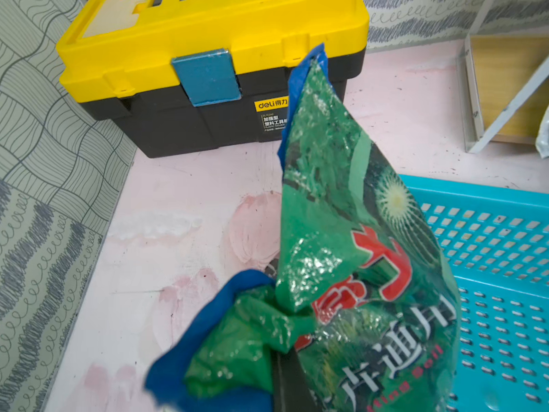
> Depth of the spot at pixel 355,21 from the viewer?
22.6 centimetres.
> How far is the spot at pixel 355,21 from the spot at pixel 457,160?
22.1 centimetres.
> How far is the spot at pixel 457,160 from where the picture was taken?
31.6 centimetres.
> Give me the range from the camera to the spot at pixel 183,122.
32.5 centimetres.
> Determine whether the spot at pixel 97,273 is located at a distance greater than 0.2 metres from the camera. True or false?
True.
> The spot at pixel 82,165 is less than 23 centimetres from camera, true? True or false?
False.
